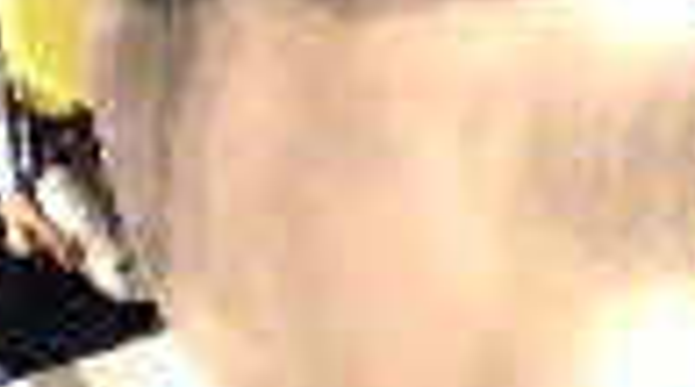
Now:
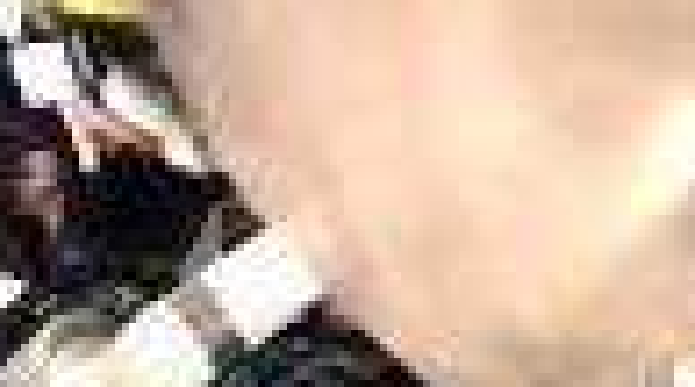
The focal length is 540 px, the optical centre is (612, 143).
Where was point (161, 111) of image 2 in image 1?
[91, 222]
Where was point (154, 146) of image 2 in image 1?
[77, 258]
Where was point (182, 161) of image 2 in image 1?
[105, 282]
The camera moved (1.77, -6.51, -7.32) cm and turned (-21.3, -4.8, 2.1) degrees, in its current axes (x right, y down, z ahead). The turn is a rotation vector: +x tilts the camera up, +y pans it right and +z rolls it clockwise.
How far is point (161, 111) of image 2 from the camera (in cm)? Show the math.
Match in image 1: (91, 222)
Lens distortion: too large to triangulate
Estimated depth: about 119.1 cm
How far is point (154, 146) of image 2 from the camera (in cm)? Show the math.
Match in image 1: (77, 258)
Lens distortion: too large to triangulate
Estimated depth: about 121.1 cm
